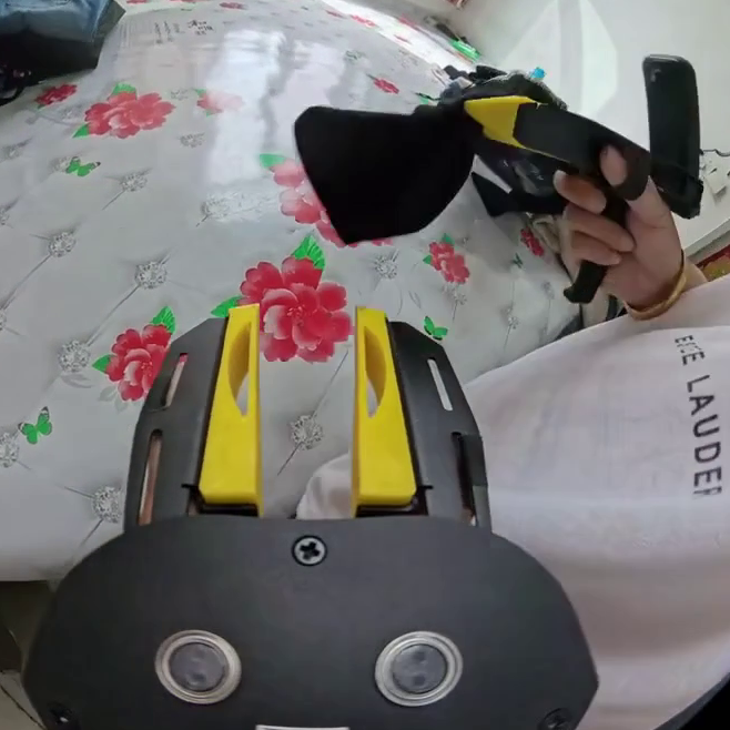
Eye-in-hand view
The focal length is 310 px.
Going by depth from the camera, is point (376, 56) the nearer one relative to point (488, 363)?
No
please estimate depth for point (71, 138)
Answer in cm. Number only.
25.3
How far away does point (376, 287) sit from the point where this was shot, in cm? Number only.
43.0
